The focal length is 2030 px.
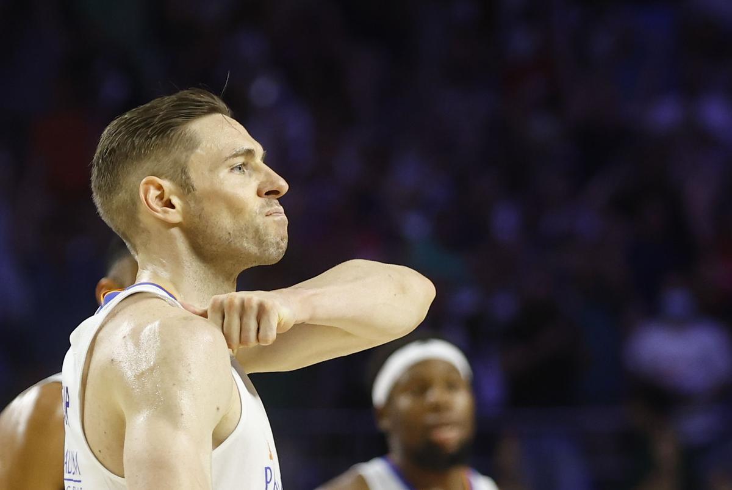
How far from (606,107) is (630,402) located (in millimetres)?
3894

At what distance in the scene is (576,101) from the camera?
16891 mm

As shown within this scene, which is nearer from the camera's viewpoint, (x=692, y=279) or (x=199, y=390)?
(x=199, y=390)

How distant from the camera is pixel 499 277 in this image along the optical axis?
14.4 meters

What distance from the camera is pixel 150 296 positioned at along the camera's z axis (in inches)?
175

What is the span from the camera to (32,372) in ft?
43.3

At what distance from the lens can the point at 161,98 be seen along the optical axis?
5.16 metres

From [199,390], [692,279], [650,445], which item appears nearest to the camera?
[199,390]

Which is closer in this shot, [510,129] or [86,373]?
[86,373]

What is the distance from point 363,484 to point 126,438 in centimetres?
519

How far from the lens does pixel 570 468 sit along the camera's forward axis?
12.3 meters

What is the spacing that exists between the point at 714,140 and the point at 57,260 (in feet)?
17.4

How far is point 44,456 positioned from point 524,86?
11409mm

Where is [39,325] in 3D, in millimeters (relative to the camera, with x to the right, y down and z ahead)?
(-2177, 538, 13562)

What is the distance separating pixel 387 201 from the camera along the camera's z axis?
15.4 meters

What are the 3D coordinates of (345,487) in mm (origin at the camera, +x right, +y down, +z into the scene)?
(-89, 1059, 8883)

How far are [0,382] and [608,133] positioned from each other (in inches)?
225

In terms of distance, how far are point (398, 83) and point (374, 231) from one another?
3219mm

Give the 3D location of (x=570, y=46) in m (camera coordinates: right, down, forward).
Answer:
(1.79, -1.74, 17.78)

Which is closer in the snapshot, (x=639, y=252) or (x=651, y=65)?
(x=639, y=252)

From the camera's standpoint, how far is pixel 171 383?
149 inches

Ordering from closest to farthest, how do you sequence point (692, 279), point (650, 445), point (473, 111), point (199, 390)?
1. point (199, 390)
2. point (650, 445)
3. point (692, 279)
4. point (473, 111)

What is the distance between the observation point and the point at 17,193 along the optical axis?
14875mm
